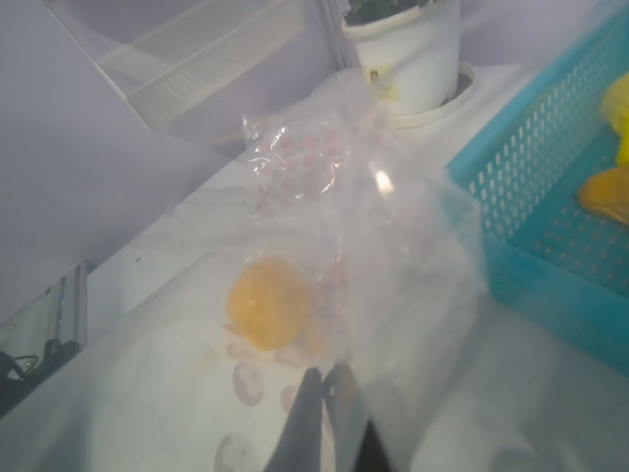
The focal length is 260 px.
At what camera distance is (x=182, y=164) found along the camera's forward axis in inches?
22.95

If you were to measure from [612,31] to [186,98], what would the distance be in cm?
51.2

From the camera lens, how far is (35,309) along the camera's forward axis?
0.496m

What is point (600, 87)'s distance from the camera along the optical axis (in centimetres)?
24.5

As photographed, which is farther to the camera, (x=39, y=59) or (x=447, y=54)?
(x=39, y=59)

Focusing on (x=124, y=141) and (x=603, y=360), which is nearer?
(x=603, y=360)

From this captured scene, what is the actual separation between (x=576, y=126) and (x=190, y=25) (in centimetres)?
58.7

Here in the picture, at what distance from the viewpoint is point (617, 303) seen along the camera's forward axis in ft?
0.316

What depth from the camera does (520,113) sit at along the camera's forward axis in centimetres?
18.9

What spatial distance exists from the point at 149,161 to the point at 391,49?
1.602 feet

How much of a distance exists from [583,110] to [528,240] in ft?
0.440

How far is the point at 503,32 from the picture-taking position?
1.351ft

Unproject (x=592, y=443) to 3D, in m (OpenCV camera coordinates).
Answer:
(0.160, 0.111, 0.147)

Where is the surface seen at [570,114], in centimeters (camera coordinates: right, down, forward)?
(23.4, -10.3, 22.9)

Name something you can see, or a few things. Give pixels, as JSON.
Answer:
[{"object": "orange pear", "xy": [267, 303]}, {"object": "clear zip-top bag", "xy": [361, 253]}]

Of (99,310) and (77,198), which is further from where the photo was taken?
(77,198)

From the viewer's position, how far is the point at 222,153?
620 millimetres

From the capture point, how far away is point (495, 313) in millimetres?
206
